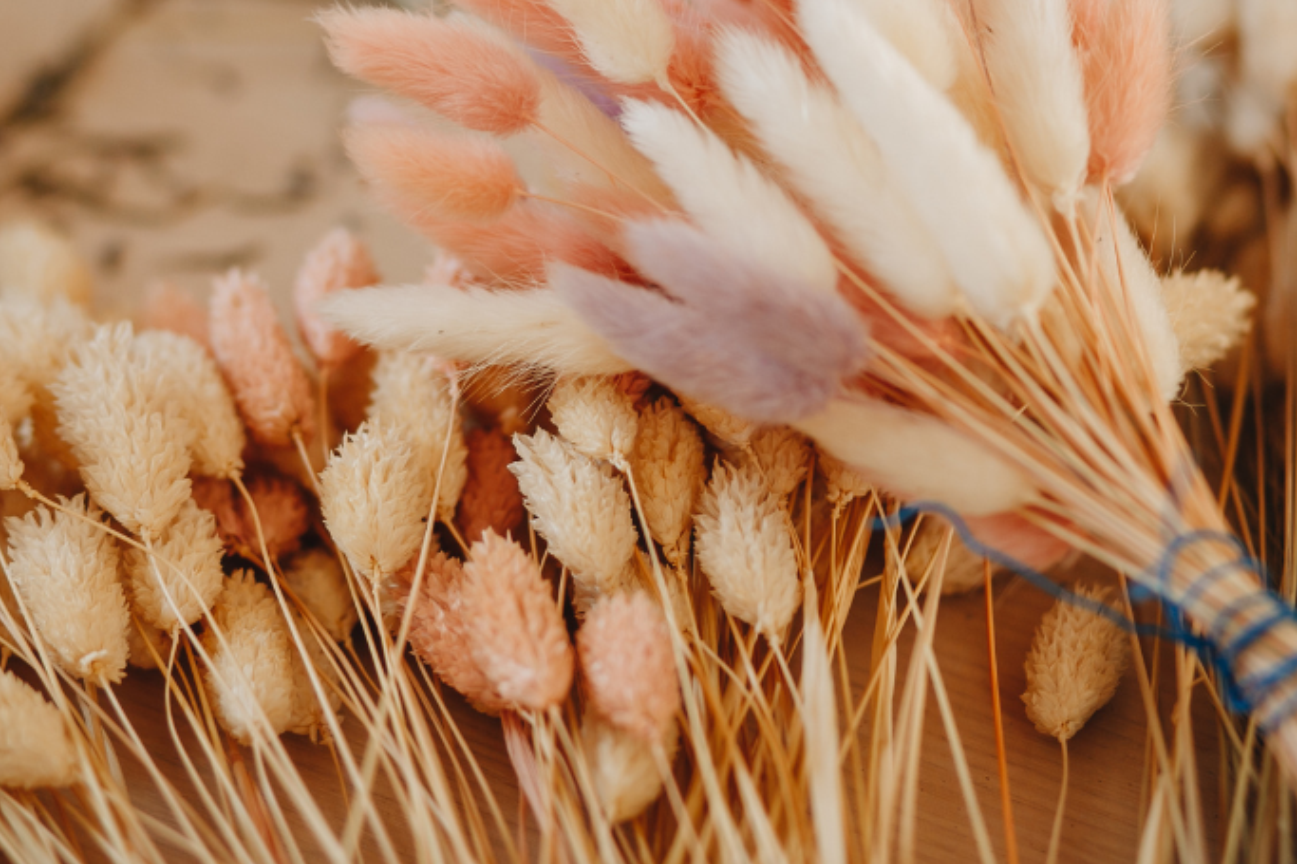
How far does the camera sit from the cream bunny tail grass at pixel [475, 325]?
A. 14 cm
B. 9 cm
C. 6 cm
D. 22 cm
D
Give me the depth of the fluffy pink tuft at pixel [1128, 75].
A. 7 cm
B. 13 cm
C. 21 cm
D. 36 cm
C
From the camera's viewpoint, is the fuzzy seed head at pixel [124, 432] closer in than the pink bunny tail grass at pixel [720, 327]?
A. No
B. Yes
A
